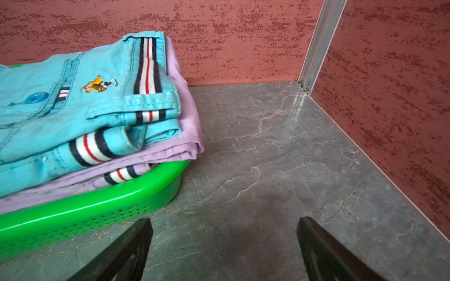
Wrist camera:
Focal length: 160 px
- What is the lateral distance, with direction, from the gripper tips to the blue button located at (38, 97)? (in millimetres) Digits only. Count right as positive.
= -177
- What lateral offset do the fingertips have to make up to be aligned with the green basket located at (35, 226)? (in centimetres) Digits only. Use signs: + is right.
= -13.3
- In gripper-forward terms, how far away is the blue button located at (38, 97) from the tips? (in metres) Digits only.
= 0.087
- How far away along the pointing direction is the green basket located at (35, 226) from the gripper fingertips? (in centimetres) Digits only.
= 1.0
